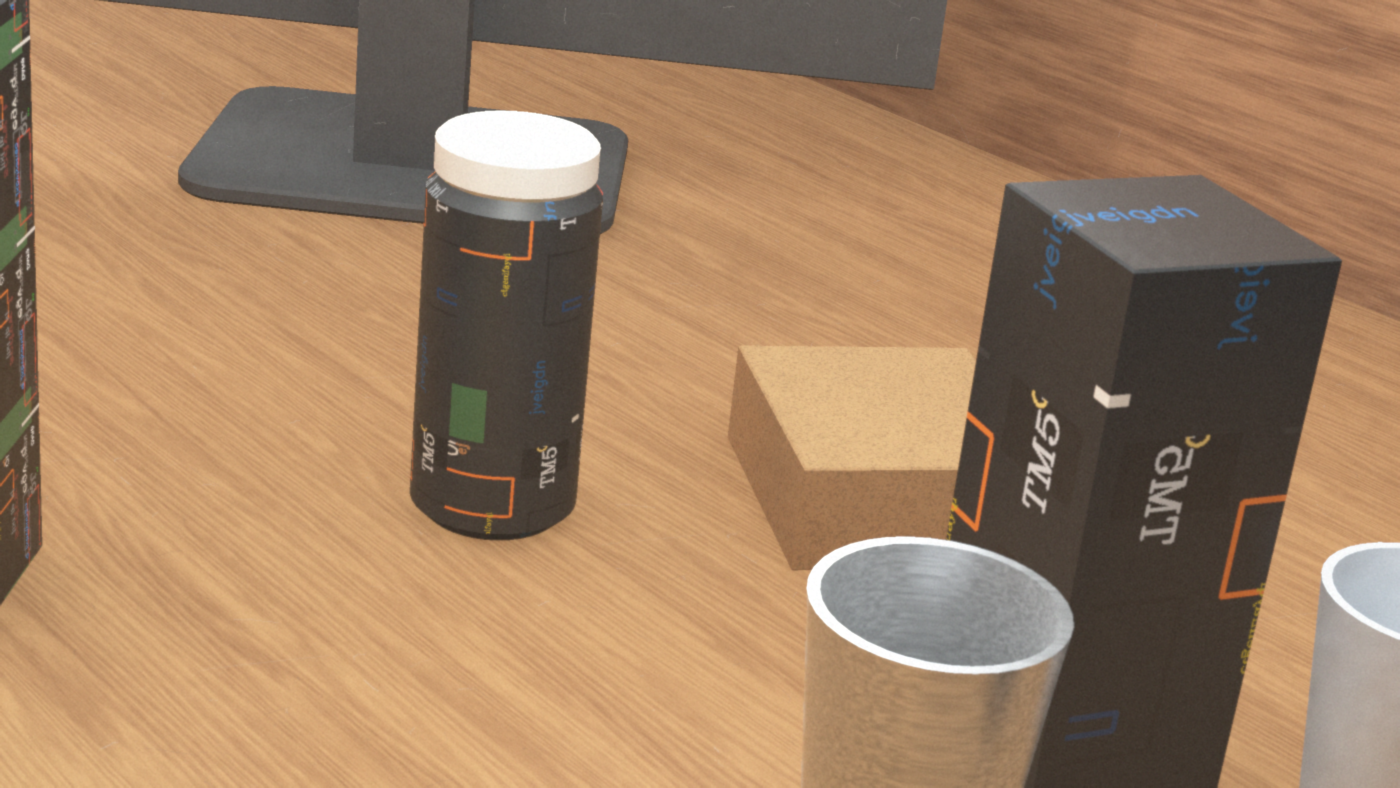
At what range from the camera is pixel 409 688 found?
719mm

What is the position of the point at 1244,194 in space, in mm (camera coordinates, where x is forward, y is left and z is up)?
(1172, -287, 105)

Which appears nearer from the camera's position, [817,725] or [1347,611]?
[817,725]

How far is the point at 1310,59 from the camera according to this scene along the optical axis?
44.29 inches

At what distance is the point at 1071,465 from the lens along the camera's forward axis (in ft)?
2.024

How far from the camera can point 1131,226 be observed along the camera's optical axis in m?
0.614

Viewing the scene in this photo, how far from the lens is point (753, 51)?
114.2 centimetres

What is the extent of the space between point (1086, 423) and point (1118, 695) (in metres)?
0.090

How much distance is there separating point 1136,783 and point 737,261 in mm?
484

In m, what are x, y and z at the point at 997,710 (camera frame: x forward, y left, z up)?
(0.554, -0.074, -0.079)

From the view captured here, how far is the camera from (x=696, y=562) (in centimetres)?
81.5

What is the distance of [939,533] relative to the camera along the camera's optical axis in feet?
2.698

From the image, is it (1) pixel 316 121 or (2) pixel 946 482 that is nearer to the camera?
(2) pixel 946 482

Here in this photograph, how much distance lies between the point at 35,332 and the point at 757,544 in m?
0.271

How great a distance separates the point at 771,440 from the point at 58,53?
0.640 metres

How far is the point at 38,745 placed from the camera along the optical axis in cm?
67.0

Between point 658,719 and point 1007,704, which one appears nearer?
point 1007,704
